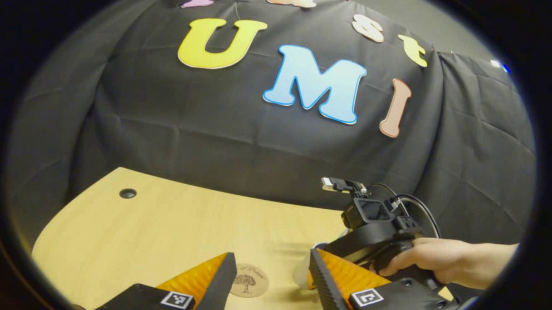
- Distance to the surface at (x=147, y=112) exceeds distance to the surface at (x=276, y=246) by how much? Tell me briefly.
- 18.0 centimetres farther.
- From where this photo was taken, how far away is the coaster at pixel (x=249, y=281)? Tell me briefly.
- Approximately 28.8 centimetres.
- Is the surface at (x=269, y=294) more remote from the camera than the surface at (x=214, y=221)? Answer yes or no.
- no
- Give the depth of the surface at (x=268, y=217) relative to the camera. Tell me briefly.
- About 60.3 centimetres from the camera.
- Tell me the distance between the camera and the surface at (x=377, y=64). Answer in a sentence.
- I'd say 72.4 centimetres.
